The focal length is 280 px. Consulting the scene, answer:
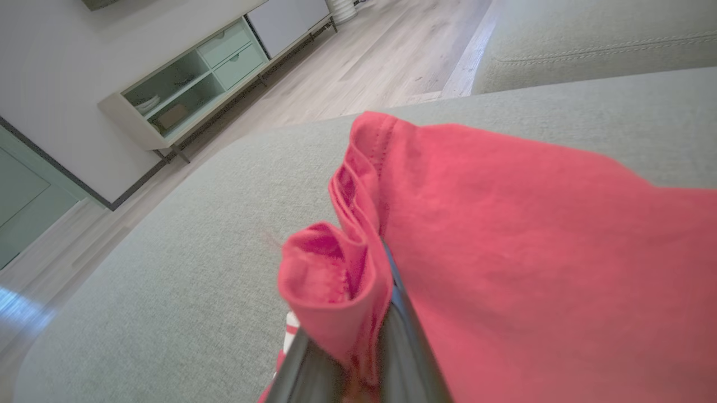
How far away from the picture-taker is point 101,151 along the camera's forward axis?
1.615 metres

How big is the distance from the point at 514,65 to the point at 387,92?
0.975 m

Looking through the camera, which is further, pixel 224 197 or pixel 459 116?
pixel 224 197

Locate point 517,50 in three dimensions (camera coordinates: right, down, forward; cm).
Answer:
(21.4, -23.5, 36.4)

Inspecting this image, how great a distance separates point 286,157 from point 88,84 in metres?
1.991

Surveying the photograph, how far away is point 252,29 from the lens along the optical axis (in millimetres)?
1911

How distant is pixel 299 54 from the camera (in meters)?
2.579

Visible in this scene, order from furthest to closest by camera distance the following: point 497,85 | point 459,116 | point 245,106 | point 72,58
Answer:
1. point 245,106
2. point 72,58
3. point 497,85
4. point 459,116

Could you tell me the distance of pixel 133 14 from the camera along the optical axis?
5.132 feet

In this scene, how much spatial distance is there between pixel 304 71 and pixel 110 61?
1190mm

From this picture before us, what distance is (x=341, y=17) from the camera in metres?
2.735

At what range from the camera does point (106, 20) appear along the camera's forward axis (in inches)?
58.08

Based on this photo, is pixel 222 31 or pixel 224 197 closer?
pixel 224 197

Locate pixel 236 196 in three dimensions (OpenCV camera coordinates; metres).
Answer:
(-0.136, -0.031, 0.304)

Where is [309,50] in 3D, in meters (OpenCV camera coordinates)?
(-0.459, -1.607, 2.524)

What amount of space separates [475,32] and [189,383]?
168.9 cm

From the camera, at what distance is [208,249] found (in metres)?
0.250

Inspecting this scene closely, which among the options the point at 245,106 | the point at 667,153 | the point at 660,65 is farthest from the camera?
the point at 245,106

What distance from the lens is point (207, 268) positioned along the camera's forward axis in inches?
9.13

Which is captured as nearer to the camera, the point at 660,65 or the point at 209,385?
the point at 209,385

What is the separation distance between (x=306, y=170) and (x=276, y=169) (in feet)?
0.174

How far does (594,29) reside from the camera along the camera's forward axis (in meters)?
0.312

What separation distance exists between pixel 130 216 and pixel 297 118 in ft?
3.719
